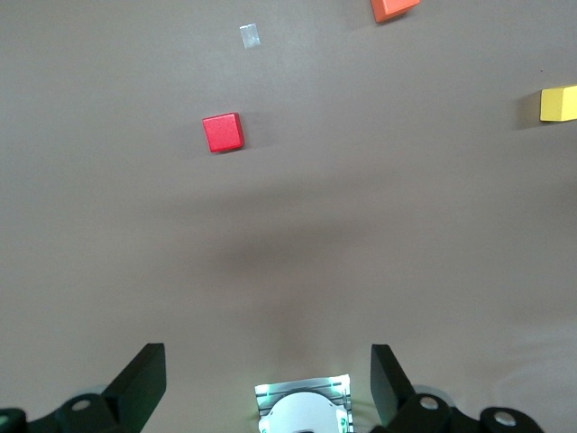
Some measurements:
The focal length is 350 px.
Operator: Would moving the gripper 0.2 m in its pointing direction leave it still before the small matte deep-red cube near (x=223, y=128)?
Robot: Yes
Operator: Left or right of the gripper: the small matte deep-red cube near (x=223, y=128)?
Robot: Left, judging by the image.
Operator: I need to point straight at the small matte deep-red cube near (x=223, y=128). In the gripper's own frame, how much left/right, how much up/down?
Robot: It's 0.090 m left and 0.165 m up in the gripper's frame.
